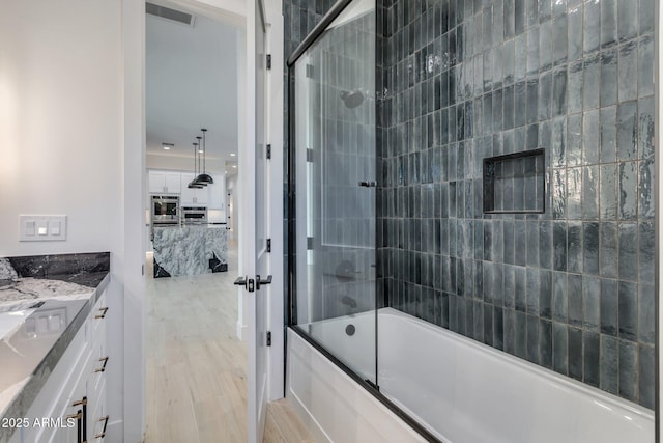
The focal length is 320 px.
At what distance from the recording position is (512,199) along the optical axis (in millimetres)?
1674

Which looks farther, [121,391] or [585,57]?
[121,391]

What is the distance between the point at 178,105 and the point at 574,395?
564 centimetres

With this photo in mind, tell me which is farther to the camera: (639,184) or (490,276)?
(490,276)

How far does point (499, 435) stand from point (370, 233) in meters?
1.14

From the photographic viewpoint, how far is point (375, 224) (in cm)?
174

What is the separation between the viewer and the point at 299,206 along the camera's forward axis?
85.6 inches

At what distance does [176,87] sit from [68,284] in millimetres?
3743

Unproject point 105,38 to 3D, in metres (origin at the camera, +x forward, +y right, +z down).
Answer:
(1.67, -1.18, -0.95)

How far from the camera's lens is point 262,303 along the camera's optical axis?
6.34 ft

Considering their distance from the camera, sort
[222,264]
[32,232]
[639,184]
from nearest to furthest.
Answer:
[639,184], [32,232], [222,264]

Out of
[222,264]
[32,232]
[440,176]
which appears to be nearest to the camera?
[32,232]

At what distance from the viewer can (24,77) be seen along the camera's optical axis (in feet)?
4.99

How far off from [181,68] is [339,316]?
11.5ft

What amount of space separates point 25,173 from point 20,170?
2 cm

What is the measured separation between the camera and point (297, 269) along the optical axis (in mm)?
2186

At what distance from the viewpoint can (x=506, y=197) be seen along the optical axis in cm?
171

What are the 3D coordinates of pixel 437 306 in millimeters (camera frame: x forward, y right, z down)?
(2105, 700, 560)

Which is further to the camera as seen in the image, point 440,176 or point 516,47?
point 440,176

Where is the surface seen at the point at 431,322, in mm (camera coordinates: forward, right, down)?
(2139, 670, 673)

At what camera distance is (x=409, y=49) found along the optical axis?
2273 millimetres

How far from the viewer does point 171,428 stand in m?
1.83

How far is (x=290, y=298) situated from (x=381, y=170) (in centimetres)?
119
